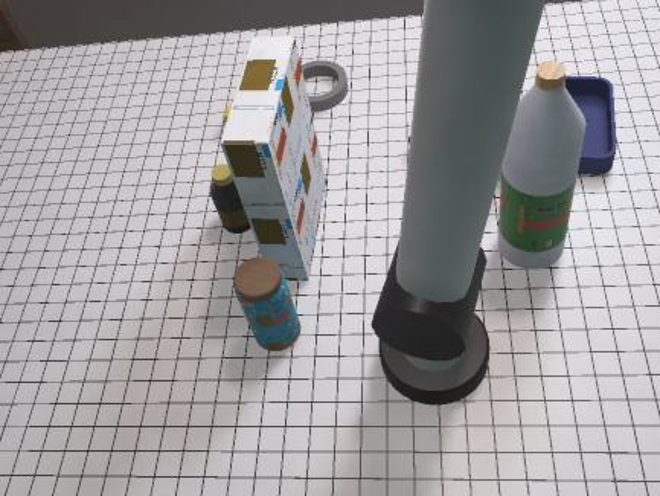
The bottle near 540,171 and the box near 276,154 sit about 300 mm from each other.
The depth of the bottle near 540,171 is 838 mm.
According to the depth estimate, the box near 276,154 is 847 mm from the camera.
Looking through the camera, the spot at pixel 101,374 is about 996 mm away.
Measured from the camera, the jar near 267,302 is 883 mm away.
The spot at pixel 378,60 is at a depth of 1284 mm.
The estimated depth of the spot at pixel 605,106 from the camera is 1144 mm.
